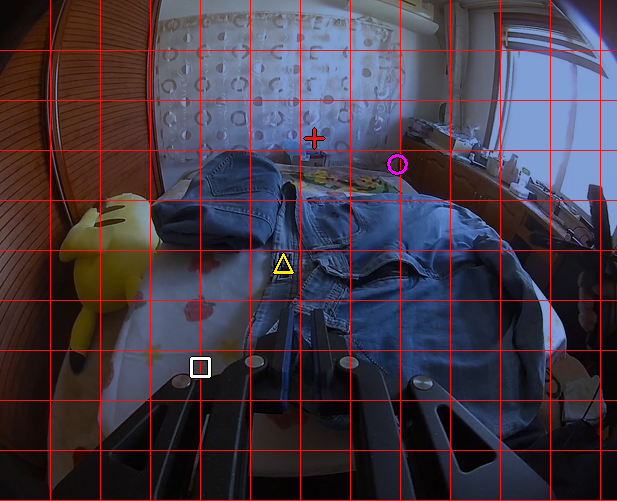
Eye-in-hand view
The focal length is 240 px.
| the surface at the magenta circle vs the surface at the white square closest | The surface at the white square |
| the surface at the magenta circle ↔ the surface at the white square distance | 248.8 cm |
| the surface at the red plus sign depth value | 194.9 cm |
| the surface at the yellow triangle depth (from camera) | 27.0 cm |
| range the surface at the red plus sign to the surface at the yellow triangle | 200.5 cm |
